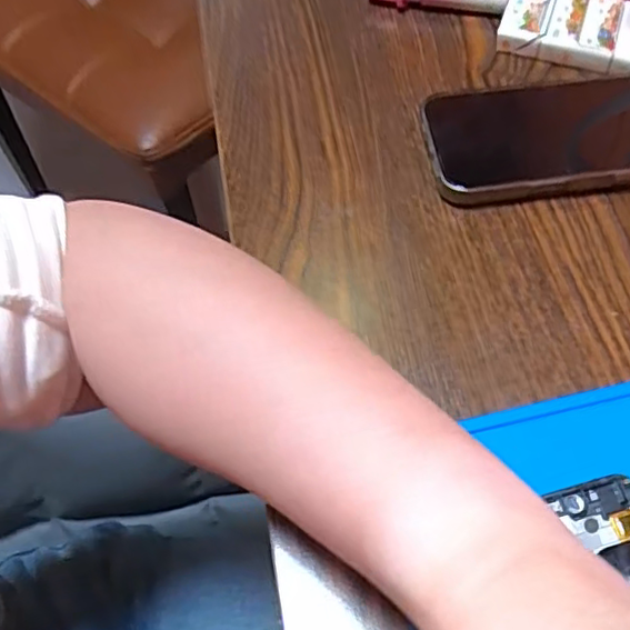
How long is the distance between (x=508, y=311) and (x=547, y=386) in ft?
0.132

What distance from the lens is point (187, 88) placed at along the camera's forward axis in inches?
34.77

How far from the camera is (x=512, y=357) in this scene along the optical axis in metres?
0.275

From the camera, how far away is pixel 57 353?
257 millimetres

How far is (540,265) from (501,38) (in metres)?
0.159

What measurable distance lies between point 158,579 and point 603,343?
318 mm

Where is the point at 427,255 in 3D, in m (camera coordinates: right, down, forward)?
(0.053, -0.027, 0.310)

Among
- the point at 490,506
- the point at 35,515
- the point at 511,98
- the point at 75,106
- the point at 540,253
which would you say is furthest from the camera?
the point at 75,106

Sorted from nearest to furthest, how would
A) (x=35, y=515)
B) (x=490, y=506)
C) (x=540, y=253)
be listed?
(x=490, y=506)
(x=540, y=253)
(x=35, y=515)

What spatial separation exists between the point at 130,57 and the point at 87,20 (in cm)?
11.0

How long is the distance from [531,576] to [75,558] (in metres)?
0.377

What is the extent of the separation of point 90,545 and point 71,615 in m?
0.062

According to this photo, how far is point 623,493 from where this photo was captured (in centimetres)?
22.9

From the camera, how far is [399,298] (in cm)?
29.7

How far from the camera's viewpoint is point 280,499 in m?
0.195

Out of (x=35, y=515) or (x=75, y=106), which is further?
(x=75, y=106)

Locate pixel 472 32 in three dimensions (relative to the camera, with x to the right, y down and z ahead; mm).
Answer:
(97, -167, 414)

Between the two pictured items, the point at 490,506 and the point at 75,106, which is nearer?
the point at 490,506

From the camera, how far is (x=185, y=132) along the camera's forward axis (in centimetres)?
86.7

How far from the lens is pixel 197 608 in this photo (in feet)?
1.358

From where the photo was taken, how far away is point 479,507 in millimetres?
151

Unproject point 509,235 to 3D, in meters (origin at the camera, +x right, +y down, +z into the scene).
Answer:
(0.094, -0.038, 0.316)

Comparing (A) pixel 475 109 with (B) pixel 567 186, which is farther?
(A) pixel 475 109
